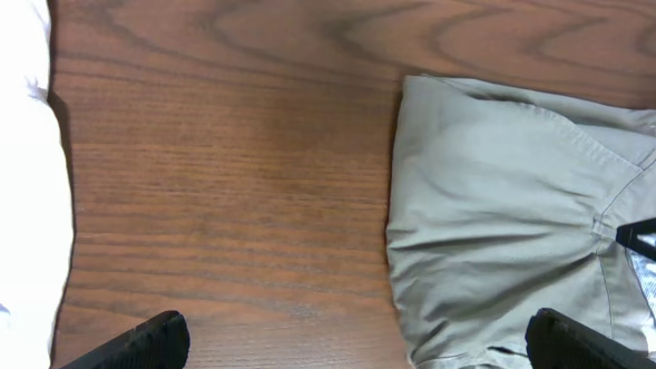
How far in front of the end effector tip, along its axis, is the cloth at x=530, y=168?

0.229 m.

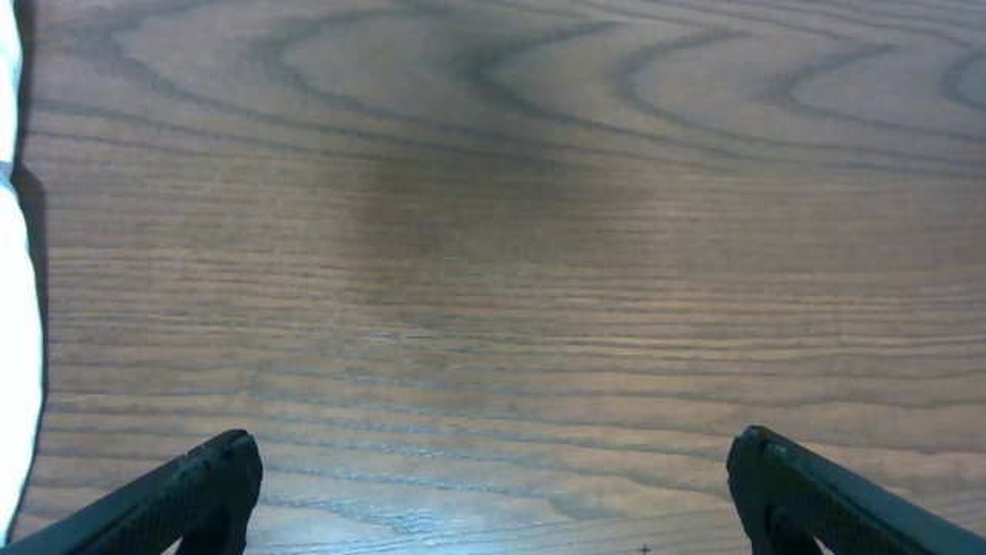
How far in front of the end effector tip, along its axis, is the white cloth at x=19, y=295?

0.127 m.

